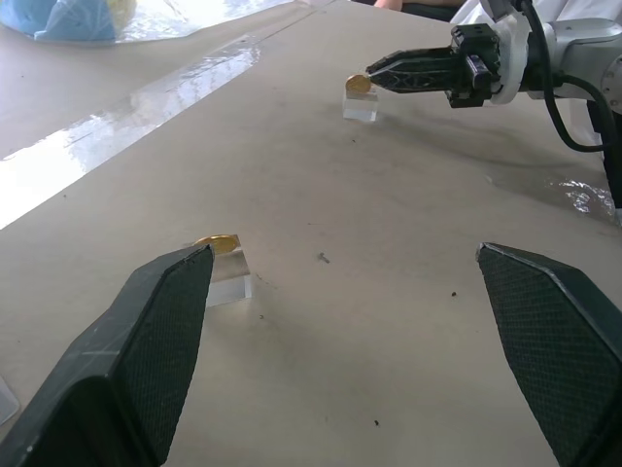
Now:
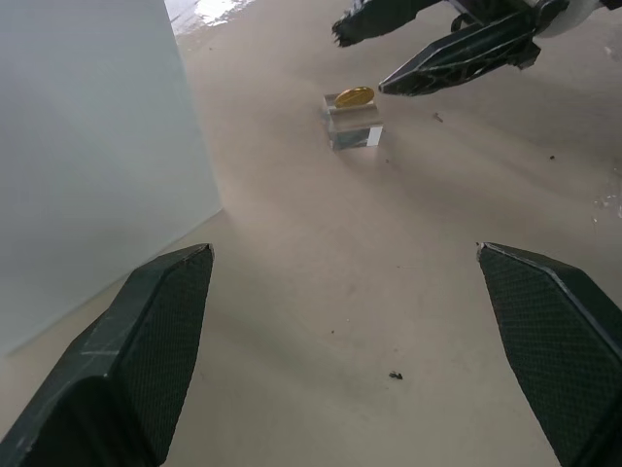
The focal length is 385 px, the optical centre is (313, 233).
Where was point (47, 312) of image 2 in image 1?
out of view
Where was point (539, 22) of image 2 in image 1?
moved
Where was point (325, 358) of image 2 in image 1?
out of view
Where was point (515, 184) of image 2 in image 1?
[416, 330]
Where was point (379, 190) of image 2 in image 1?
[249, 357]
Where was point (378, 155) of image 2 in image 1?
[251, 310]
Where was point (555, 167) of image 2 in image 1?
[457, 304]
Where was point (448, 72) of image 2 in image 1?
moved
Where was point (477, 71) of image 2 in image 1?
moved
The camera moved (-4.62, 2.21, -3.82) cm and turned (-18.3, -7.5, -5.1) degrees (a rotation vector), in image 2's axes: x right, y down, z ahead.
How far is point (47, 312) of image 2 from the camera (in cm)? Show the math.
In image 1: out of view, so can't triangulate
Depth ≈ 16.3 cm
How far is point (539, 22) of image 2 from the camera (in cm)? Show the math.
In image 1: it moved, so can't triangulate
Depth ≈ 18.5 cm
